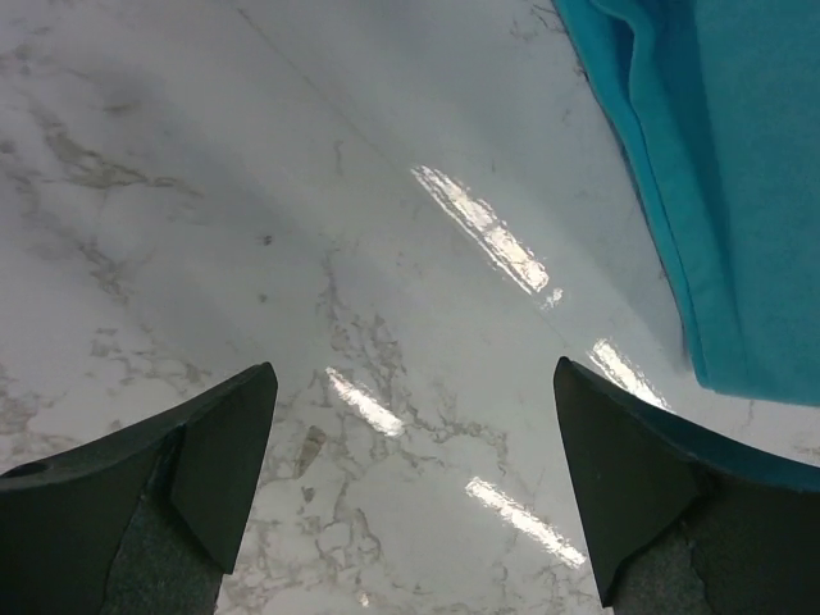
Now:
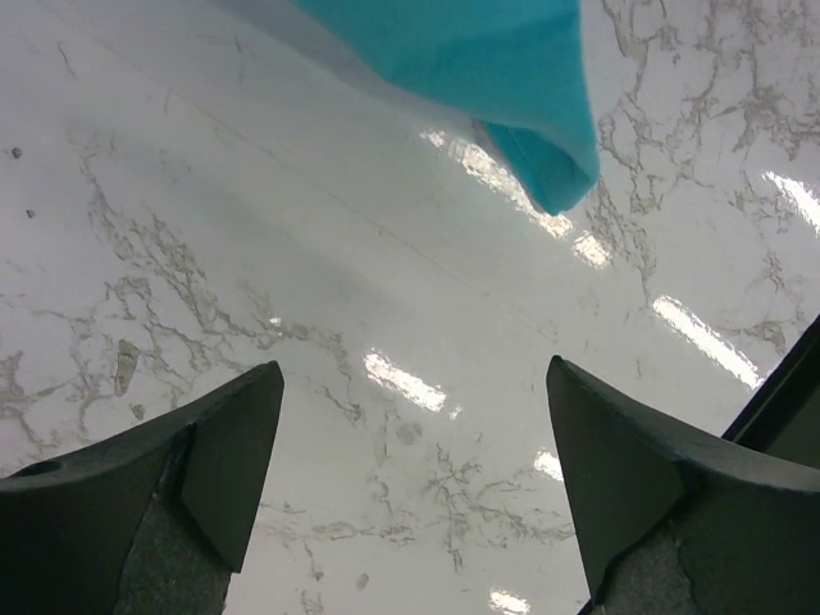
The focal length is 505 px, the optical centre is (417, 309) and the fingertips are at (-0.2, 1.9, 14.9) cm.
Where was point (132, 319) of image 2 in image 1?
[328, 407]
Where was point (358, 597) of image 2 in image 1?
out of view
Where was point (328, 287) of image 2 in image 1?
[509, 391]
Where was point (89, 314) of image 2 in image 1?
[289, 400]
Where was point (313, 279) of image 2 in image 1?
[498, 383]
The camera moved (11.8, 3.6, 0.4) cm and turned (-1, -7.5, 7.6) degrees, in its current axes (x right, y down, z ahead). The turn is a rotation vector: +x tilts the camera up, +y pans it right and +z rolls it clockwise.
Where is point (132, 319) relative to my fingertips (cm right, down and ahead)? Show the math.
Same point in image 1: (328, 407)
Lens distortion: small
Without the rotation = (328, 407) rotated by (1, 7.5, -7.6) degrees = (408, 403)
Disparity in x = 408 - 132 = 276 px
Pixels from centre = 408 - 417 = -9 px
Depth = (focal length * move right - pixels from centre * move ahead) / disparity = (505 * 11.8 - (-9) * 0.4) / 276 = (5959 - (-3.6)) / 276 = 5962.6 / 276 = 21.6 cm
Right of the camera = (x - centre x) * depth / focal length = (132 - 417) * 21.6 / 505 = -12.2 cm
Down from the camera = (y - centre y) * depth / focal length = (319 - 309) * 21.6 / 505 = 0.4 cm
From the fingertips = (right, down, depth) - fingertips = (-12.2, 0.4, 21.6) - (-0.2, 1.9, 14.9) = (-12.0, -1.5, 6.7) cm
Between the fingers? no
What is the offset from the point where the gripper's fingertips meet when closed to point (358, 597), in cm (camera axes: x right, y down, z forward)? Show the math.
Same point in image 1: out of view, so can't triangulate
Depth by eye ≈ 27.7 cm
Right of the camera ≈ -3.3 cm
Down from the camera ≈ 16.0 cm
From the fingertips = (right, down, depth) - fingertips = (-3.3, 16.0, 27.7) - (-0.2, 1.9, 14.9) = (-3.1, 14.1, 12.8) cm
Between the fingers? no
